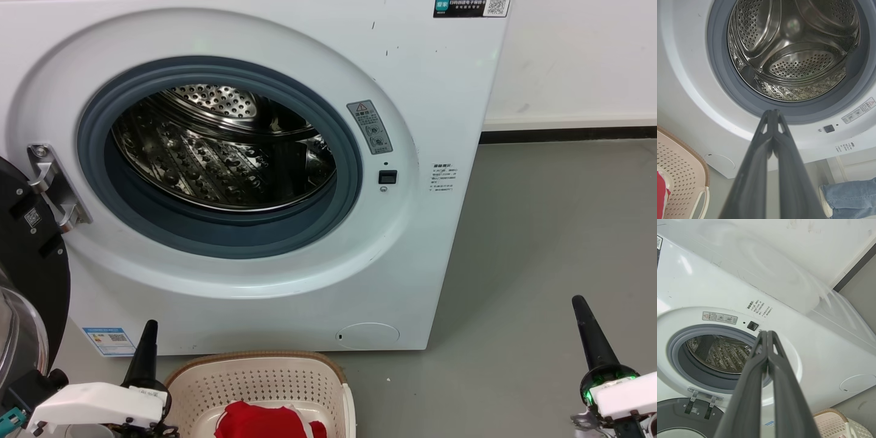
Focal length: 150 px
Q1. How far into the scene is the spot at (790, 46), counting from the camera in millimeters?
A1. 648

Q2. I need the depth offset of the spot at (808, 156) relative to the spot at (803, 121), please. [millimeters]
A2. 59

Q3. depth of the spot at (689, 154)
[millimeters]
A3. 422

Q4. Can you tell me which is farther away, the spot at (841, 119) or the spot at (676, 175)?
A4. spot at (676, 175)

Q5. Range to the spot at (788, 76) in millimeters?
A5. 747

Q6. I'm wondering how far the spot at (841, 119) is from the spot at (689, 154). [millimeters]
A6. 414

